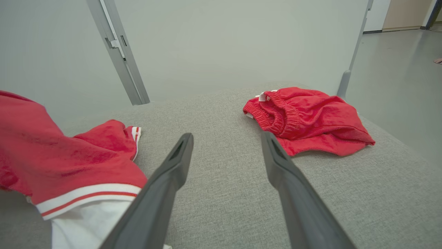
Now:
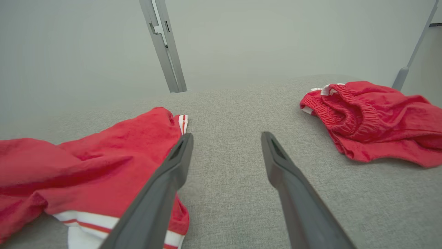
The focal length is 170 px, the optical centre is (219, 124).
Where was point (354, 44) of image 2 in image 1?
[301, 53]
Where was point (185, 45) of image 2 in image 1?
[144, 58]
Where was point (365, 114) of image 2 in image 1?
[288, 115]
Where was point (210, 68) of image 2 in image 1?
[171, 80]
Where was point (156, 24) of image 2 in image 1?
[113, 38]
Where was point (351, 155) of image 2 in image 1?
hidden
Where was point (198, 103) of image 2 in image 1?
[153, 115]
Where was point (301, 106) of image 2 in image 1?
[245, 112]
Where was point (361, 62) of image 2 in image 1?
[308, 69]
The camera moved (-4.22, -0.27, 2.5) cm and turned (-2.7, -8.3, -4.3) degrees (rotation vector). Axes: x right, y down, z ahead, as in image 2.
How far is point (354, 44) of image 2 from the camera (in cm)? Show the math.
In image 1: (301, 53)
Lens distortion: too large to triangulate
Estimated depth ≈ 63.9 cm
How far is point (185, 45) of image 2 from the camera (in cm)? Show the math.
In image 1: (144, 58)
Lens distortion: small
With the camera's turn undone = (144, 58) rotated by (2.7, 8.3, 4.3) degrees = (176, 48)
Parallax in x = 176 - 185 = -9 px, too small to triangulate
Estimated depth ≈ 62.7 cm
